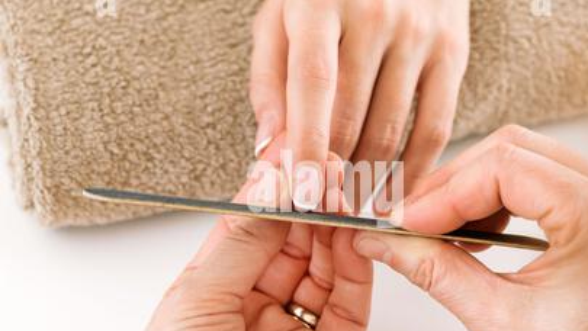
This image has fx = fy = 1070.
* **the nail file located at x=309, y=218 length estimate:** 17.0 cm
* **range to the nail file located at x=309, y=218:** 39.1 cm
